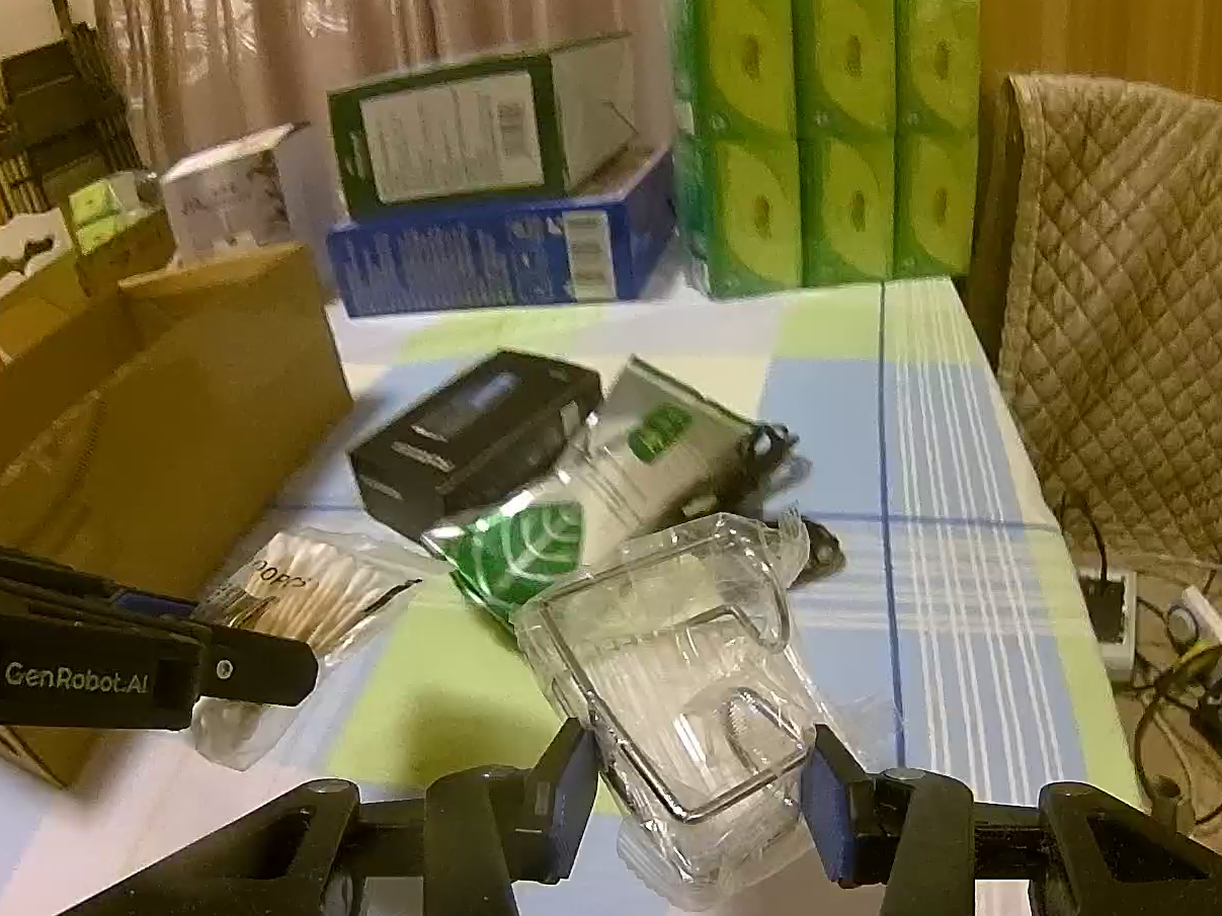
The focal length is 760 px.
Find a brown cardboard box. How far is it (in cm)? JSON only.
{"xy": [123, 450], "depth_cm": 28.6}
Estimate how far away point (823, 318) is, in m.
0.553
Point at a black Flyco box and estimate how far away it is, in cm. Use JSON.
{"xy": [488, 432], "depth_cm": 37.1}
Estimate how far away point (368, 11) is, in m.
1.221
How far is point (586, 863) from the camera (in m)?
0.239
